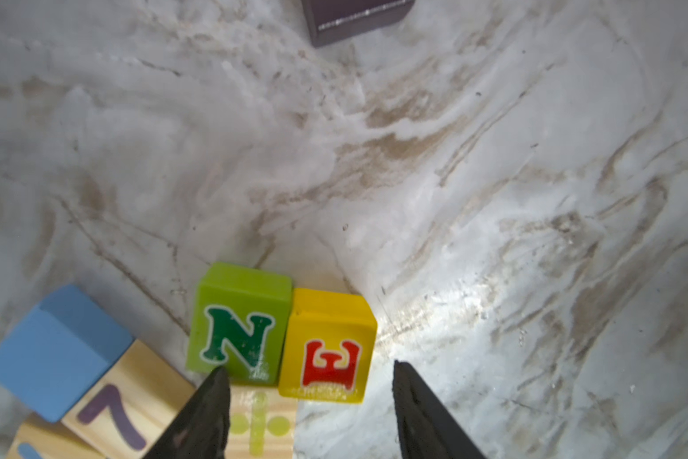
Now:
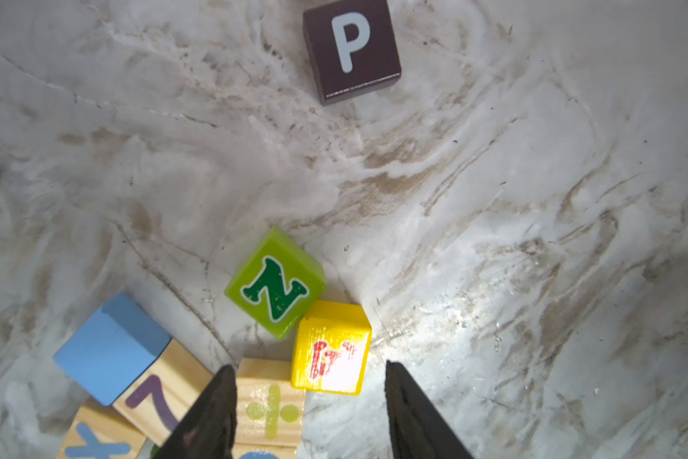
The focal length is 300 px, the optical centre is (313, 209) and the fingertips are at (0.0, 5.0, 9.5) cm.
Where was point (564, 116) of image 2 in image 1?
[610, 62]
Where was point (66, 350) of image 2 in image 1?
out of view
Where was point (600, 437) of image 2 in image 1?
[634, 439]
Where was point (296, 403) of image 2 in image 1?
[286, 413]
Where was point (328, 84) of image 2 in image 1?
[320, 11]
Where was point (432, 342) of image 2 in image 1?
[447, 337]
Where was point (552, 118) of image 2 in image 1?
[596, 64]
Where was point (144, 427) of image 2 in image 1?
[102, 446]
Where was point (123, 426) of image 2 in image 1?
[75, 445]
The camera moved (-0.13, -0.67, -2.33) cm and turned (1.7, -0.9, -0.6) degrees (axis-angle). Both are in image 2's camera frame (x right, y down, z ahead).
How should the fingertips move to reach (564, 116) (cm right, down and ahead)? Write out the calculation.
In image 1: (610, 62)
Lens distortion: small
Corrected for the turn = (610, 62) rotated by (-1.7, 0.9, 0.6) degrees = (617, 74)
Parallax in x = 617 - 564 = 53 px
Pixels from centre = 617 - 313 = 304 px
Depth = (focal length * move right - pixels from centre * move ahead) / parallax = (300 * (-0.13) - 304 * (-2.33)) / 53 = (-39 - (-708.32)) / 53 = 669.32 / 53 = 12.6 cm
Right of the camera ~ 10.6 cm
Down from the camera ~ -3.7 cm
Offset = (right, down, depth) - fingertips = (10.6, -3.7, 12.6) - (0.0, 5.0, 9.5) = (10.6, -8.7, 3.1) cm
Between the fingers? no
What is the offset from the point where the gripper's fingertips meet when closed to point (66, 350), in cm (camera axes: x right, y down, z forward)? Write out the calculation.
In image 1: out of view, so can't triangulate
Estimated depth ~ 11.8 cm
Right of the camera ~ -9.8 cm
Down from the camera ~ 5.2 cm
Offset = (right, down, depth) - fingertips = (-9.8, 5.2, 11.8) - (0.0, 5.0, 9.5) = (-9.8, 0.2, 2.3) cm
Between the fingers? no
